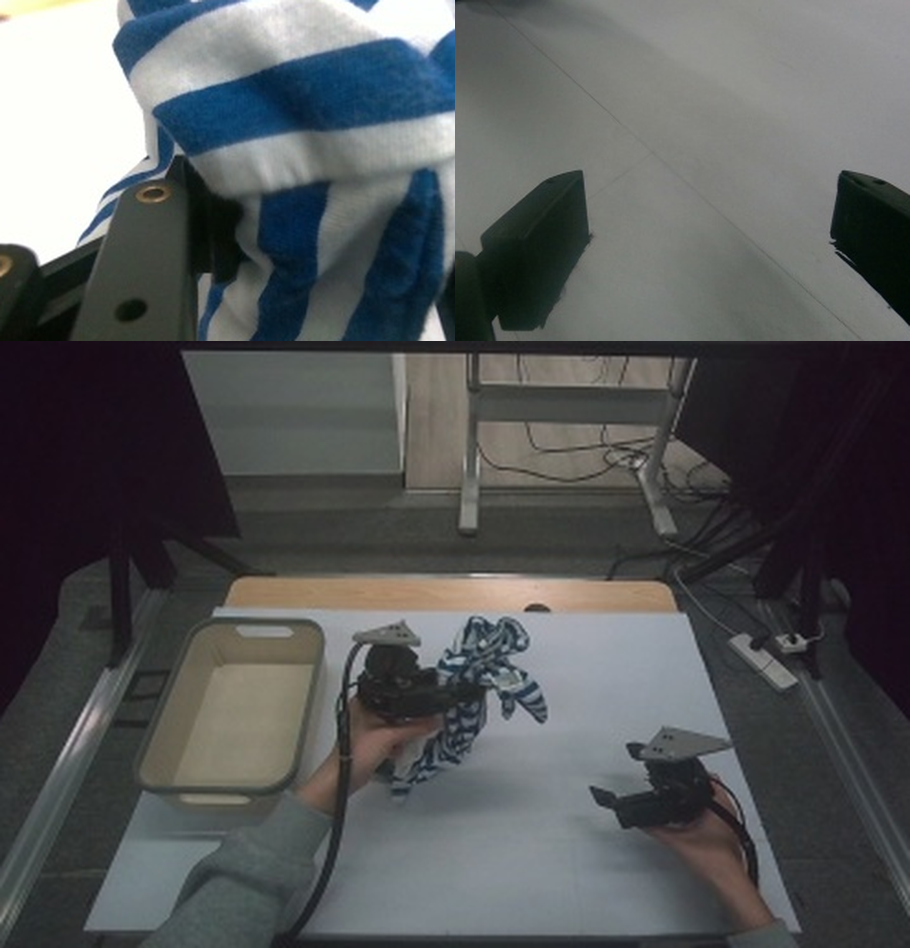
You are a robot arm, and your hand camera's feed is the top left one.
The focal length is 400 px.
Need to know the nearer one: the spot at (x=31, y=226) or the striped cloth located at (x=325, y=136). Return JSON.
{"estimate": "striped cloth located at (x=325, y=136)"}

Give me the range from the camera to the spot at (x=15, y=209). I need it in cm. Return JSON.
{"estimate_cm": 24.9}

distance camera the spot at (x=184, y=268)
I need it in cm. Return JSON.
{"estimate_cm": 6.4}

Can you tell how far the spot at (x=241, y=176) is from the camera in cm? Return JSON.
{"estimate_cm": 7.3}

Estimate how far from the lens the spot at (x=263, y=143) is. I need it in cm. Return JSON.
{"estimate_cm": 7.0}

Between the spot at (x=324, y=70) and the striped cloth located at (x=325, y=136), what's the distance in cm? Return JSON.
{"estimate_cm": 1.1}

